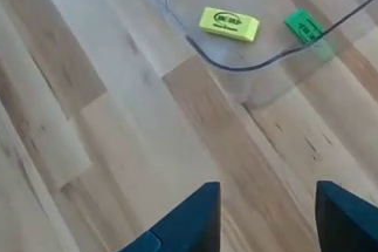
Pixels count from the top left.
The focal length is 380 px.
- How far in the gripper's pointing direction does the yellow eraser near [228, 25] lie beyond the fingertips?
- I'd say 245 mm.
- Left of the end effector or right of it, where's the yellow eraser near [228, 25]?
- Left, no doubt.
